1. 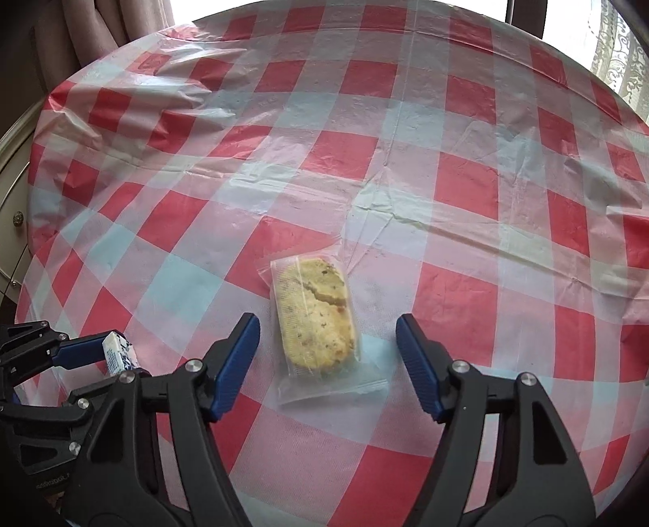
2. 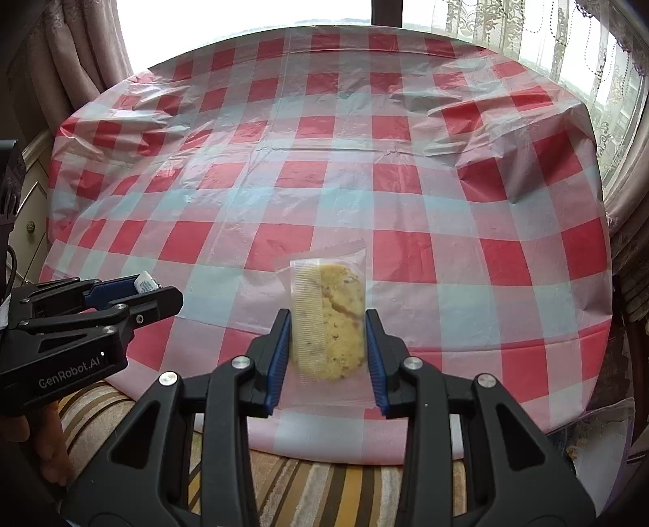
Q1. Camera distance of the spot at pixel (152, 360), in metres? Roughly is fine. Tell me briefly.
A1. 0.16 m, roughly.

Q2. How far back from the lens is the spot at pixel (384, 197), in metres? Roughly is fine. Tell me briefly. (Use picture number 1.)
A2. Estimated at 0.18 m.

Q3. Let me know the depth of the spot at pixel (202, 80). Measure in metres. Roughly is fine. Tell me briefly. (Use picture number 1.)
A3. Approximately 0.25 m.

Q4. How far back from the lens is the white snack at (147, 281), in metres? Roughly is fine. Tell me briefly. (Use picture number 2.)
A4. Looks like 0.13 m.

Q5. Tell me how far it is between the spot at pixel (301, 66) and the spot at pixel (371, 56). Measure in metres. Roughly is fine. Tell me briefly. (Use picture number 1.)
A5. They're about 0.09 m apart.

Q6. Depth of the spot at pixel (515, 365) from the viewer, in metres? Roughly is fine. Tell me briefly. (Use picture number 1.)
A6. That's 0.10 m.

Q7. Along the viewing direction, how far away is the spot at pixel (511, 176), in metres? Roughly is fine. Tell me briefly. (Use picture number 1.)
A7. Looks like 0.17 m.

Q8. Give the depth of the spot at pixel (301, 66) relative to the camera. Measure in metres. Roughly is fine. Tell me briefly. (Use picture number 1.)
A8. It's about 0.24 m away.

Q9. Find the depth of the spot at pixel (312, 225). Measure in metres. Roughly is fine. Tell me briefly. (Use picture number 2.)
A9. Approximately 0.24 m.

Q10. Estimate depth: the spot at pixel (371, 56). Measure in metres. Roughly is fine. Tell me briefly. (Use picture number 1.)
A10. Depth: 0.22 m.

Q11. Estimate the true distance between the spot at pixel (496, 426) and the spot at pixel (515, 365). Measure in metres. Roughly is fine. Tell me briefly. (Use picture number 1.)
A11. About 0.04 m.

